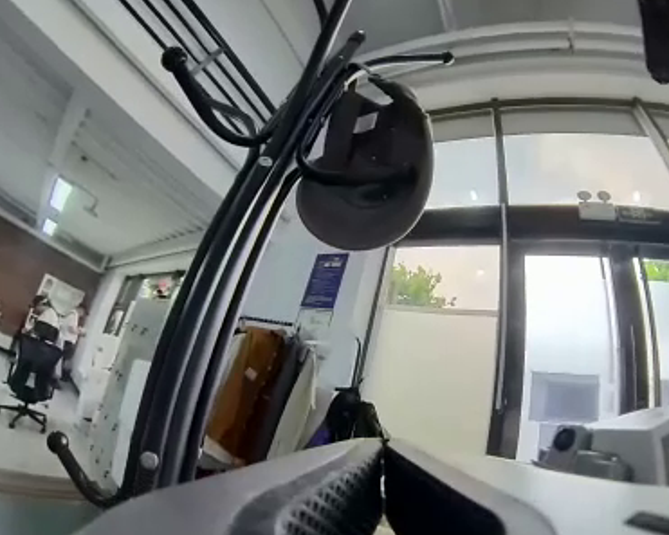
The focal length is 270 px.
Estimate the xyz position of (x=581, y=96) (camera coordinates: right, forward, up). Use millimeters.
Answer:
(2584, 2044, 2017)

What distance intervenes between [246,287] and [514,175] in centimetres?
262.3

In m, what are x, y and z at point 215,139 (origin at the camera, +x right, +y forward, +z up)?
(-0.902, 1.953, 0.963)

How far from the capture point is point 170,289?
7.765 ft

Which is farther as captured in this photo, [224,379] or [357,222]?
[224,379]

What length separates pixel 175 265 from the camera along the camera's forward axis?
360.8 cm

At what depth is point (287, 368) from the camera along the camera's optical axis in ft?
4.463

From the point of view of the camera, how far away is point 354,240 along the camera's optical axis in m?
0.226

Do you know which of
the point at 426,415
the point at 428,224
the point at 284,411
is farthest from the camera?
the point at 428,224

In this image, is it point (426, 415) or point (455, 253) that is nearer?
point (426, 415)

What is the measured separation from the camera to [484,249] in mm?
1838

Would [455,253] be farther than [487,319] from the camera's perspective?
Yes

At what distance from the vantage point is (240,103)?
2440mm

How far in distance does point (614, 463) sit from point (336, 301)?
1755 millimetres

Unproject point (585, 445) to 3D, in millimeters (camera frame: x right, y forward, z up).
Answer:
(149, 101, -106)

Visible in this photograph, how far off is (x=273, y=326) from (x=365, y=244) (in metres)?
1.611

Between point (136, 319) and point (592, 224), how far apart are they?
3881mm

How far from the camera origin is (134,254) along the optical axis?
4.350 metres

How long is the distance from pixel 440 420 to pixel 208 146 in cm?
249.0

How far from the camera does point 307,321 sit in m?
1.855

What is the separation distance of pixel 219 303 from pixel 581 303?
1976 millimetres

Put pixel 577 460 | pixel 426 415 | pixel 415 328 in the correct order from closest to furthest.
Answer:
1. pixel 577 460
2. pixel 426 415
3. pixel 415 328

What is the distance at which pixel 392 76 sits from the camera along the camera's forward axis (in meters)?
2.921
